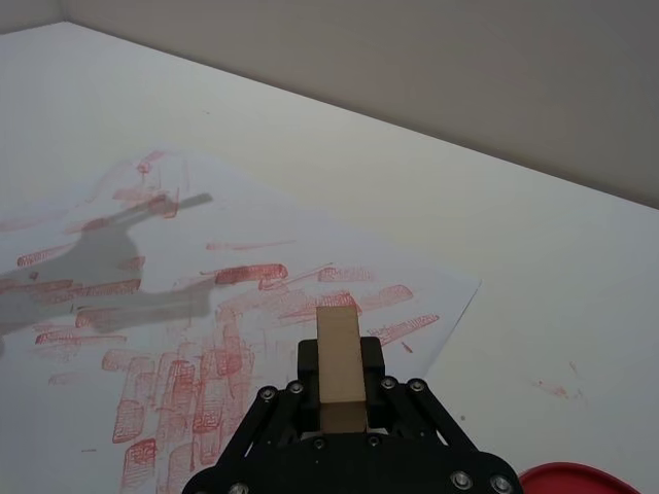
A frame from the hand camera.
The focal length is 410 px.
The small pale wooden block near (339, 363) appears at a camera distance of 151 mm.
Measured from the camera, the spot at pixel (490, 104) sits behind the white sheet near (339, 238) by 69 mm.
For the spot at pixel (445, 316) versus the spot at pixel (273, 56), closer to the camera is the spot at pixel (445, 316).
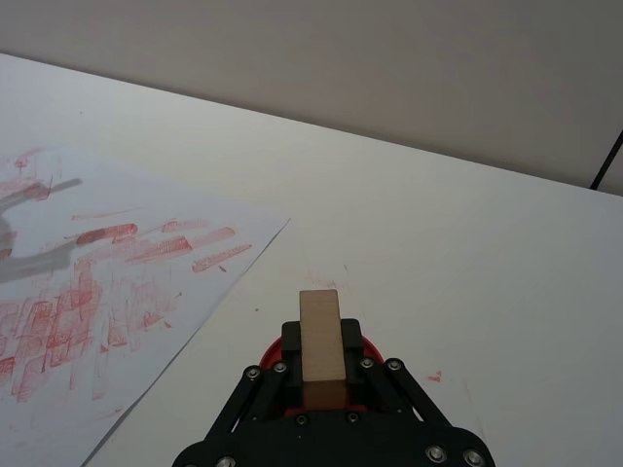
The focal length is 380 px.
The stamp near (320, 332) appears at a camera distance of 154 mm.
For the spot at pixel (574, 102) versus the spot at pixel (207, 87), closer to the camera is the spot at pixel (574, 102).
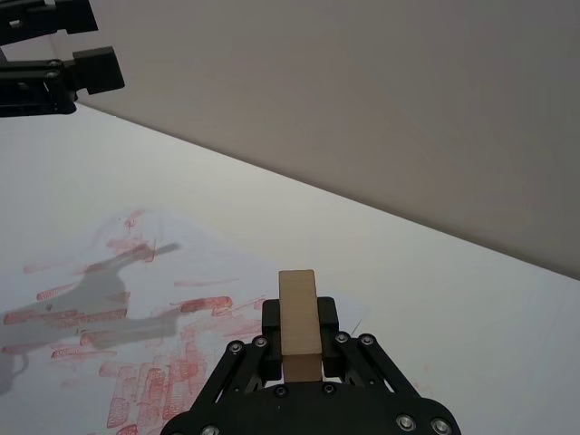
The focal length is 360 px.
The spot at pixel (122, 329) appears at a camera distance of 269 mm.
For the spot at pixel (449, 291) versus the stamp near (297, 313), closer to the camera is the stamp near (297, 313).
